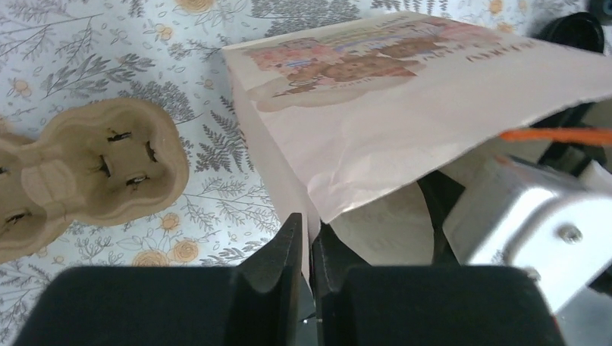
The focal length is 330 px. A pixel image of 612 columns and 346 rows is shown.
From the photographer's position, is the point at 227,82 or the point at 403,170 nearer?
the point at 403,170

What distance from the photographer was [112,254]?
36.2 centimetres

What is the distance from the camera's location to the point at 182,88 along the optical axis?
1.169 feet

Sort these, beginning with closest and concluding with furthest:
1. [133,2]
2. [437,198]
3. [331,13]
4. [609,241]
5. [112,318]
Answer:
[112,318], [609,241], [437,198], [133,2], [331,13]

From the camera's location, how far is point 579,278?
0.109 m

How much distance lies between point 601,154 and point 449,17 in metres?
0.329

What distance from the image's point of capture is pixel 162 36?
34.5cm

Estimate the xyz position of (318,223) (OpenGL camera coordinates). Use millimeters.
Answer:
(4, -18, -117)

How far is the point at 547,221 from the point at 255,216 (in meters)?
0.327

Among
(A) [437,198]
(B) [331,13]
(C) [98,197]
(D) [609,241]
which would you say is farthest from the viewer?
(B) [331,13]

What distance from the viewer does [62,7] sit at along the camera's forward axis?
1.053ft

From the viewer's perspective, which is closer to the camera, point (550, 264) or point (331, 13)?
point (550, 264)

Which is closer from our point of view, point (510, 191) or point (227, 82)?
point (510, 191)

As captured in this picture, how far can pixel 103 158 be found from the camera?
1.043 feet

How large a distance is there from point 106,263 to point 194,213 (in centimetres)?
10.7

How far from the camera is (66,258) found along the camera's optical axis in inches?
13.82

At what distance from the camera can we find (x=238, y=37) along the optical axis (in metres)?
0.363

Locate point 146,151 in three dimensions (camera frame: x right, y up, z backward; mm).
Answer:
(-158, 21, -326)

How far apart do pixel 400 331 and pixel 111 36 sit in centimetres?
39.9

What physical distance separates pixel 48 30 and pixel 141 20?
85 millimetres

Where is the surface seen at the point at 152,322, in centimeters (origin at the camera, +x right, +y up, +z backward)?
(-1.5, -1.4, -3.1)

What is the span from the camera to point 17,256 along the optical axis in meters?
0.280

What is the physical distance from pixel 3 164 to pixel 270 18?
0.964 feet
